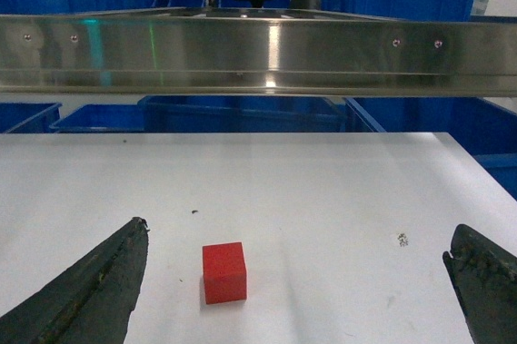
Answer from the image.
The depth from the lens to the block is 29.2 centimetres.
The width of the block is 3.4 centimetres.
